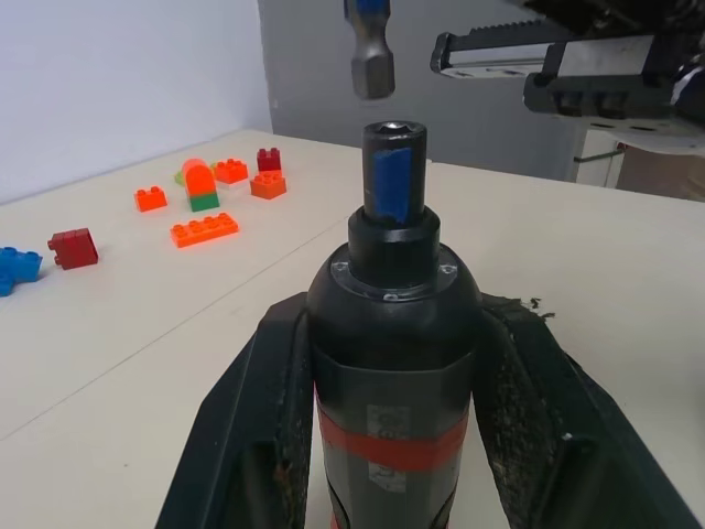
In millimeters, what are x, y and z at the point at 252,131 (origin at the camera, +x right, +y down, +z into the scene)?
(-193, -252, 798)

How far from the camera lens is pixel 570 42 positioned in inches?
4.09

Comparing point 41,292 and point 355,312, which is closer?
point 355,312

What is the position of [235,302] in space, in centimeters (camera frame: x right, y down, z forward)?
(-9.3, 2.6, 33.0)

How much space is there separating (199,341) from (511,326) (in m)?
0.26

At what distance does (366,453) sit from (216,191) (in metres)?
0.51

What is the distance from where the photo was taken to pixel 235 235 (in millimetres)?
432

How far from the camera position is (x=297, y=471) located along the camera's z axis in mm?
67

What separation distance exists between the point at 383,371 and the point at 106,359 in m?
0.27

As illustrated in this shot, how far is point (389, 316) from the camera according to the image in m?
0.07

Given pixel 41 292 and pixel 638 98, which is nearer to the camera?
pixel 638 98

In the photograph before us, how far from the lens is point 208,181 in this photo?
483mm

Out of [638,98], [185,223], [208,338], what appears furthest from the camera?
[185,223]

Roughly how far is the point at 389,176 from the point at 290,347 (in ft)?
0.10

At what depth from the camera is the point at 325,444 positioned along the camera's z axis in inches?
3.69

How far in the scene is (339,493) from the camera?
9.7 cm

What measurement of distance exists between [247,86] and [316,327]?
2.764 feet

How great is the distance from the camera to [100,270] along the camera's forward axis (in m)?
0.38

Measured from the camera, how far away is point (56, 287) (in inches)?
14.23

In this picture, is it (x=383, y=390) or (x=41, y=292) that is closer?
(x=383, y=390)

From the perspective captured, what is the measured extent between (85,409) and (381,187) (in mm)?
252

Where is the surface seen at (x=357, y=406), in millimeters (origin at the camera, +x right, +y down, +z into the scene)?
(0, 25, 78)

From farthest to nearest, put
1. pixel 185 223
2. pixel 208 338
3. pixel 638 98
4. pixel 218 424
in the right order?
pixel 185 223
pixel 208 338
pixel 638 98
pixel 218 424
